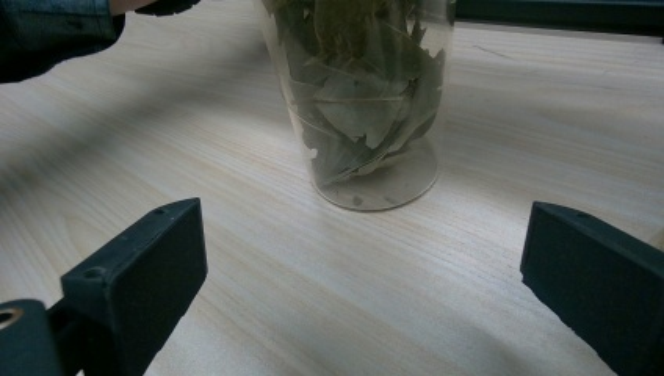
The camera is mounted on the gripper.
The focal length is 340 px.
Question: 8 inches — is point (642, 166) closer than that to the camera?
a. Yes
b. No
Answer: a

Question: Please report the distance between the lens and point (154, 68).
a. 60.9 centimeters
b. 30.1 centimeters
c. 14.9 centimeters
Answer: b

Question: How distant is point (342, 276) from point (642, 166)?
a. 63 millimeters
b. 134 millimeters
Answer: b

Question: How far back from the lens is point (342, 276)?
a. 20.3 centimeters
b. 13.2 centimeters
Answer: b

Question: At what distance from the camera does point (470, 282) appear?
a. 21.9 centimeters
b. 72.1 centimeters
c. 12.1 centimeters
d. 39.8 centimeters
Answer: c

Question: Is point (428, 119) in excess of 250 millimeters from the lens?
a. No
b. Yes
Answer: a

